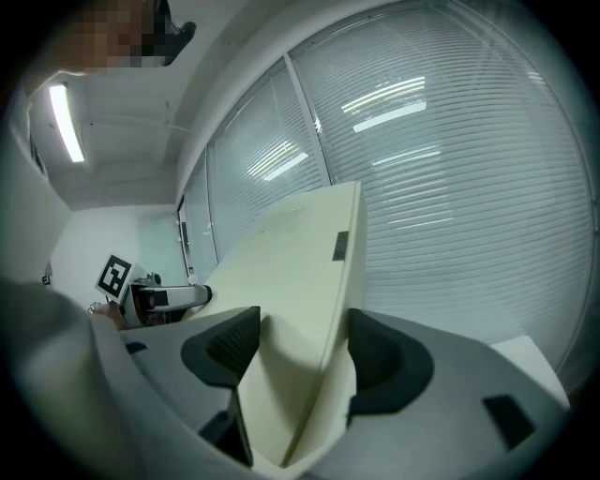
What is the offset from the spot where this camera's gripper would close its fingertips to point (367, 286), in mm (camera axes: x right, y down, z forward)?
(233, 109, 333)

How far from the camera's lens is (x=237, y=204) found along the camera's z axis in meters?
0.834

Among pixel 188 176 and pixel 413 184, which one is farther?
pixel 188 176

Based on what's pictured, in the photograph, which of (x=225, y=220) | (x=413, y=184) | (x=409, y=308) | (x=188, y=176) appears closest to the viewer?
(x=413, y=184)

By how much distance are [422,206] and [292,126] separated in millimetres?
605

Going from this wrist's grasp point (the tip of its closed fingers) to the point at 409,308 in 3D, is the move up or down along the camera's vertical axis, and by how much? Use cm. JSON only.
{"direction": "down", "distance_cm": 17.0}

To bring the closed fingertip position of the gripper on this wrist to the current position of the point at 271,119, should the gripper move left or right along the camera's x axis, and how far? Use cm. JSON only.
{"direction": "left", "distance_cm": 15.0}

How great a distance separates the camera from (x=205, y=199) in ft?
3.778

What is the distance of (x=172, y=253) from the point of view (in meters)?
2.158

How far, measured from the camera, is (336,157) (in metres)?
0.452

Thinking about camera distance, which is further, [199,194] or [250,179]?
[199,194]

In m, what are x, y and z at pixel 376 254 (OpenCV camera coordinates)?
(0.238, 0.050, 0.416)

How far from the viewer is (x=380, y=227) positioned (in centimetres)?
40.0

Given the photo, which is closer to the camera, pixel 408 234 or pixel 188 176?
pixel 408 234

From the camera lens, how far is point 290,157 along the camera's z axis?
1.854 ft

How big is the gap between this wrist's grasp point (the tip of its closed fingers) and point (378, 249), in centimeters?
39.2

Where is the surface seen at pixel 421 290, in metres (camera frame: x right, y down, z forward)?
(0.360, 0.154, 0.335)

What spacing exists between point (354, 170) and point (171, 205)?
3347 mm

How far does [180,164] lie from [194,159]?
3.874ft

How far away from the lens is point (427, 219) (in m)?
0.313

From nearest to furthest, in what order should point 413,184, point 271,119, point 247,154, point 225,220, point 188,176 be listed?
point 413,184 < point 271,119 < point 247,154 < point 225,220 < point 188,176

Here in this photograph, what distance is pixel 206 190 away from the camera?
110.5 centimetres

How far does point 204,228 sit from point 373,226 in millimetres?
1410

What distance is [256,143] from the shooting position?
69.2 centimetres

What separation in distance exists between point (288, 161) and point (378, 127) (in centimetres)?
37.6

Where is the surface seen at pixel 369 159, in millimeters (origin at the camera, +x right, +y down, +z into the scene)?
(217, -249, 389)

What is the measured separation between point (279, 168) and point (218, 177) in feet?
2.248
